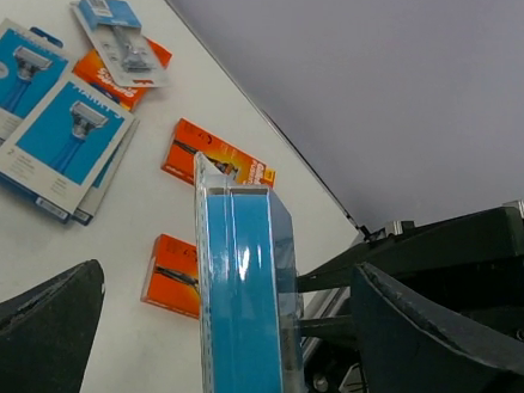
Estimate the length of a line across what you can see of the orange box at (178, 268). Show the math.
Actual span ≈ 10.0 cm
Edge pixels: (169, 309), (185, 242)
Span in the image = √((185 - 169)² + (309 - 242)²) = 69 px
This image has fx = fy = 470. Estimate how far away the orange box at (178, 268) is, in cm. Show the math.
Distance = focal length × actual span / span in the image = 470 × 10.0 / 69 = 68.1 cm
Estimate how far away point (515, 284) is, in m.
0.20
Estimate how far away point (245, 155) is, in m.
0.83
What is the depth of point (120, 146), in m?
0.69
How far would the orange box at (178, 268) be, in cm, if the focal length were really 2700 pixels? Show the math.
Distance = focal length × actual span / span in the image = 2700 × 10.0 / 69 = 391.3 cm
